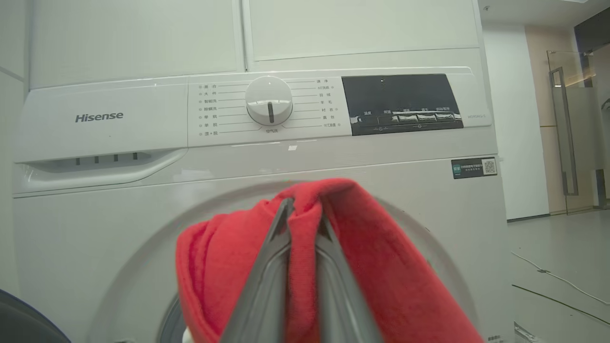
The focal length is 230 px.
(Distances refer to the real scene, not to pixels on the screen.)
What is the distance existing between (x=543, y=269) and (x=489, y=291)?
5.792 ft

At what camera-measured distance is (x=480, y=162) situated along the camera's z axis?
26.9 cm

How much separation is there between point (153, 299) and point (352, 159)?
10.02 inches

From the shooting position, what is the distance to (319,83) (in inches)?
10.06

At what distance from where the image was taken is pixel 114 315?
0.760ft

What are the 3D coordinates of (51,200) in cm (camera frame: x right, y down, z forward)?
(-24.1, 2.9, 21.5)

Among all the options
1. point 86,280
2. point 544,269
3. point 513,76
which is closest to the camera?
point 86,280

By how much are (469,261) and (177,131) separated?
13.76 inches

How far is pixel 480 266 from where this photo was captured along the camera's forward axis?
0.26 m

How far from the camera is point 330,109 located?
25.3cm

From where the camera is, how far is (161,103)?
235mm

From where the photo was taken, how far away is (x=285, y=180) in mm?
240

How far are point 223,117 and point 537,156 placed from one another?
130.21 inches

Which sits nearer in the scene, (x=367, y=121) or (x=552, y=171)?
(x=367, y=121)

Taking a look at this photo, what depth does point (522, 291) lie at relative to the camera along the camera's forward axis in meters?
1.18

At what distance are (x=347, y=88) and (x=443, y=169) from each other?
5.64 inches

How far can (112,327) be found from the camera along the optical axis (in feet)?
0.76

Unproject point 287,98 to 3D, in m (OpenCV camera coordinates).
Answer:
(-0.015, -0.073, 0.239)

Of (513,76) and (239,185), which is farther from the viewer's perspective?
(513,76)

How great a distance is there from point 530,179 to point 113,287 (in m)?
3.34

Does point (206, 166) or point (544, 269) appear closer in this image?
point (206, 166)

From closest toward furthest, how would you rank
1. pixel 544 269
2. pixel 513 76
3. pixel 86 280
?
pixel 86 280 < pixel 544 269 < pixel 513 76

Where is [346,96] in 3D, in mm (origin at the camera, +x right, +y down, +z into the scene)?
(49, -80, 257)
